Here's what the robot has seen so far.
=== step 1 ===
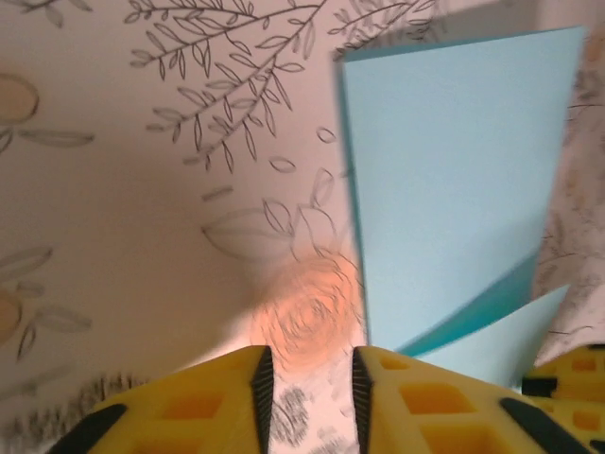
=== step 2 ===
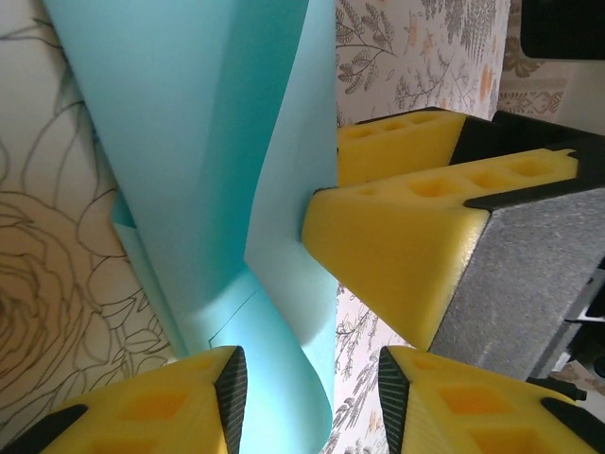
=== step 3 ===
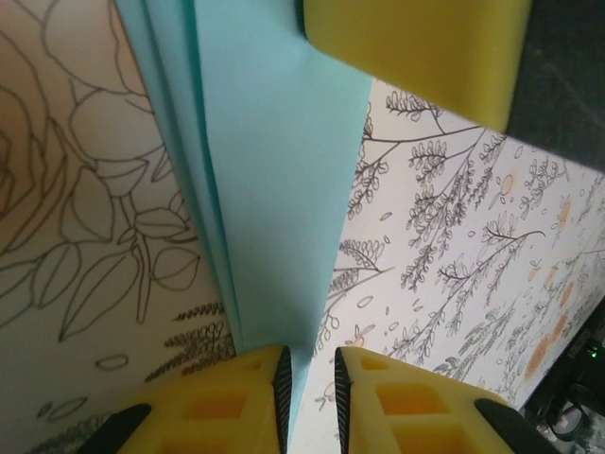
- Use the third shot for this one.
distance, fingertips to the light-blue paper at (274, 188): 0.05 m.
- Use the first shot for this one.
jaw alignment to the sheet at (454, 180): 0.05 m right, 0.03 m up.
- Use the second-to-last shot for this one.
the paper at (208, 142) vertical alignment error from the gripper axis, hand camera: 0.05 m up.
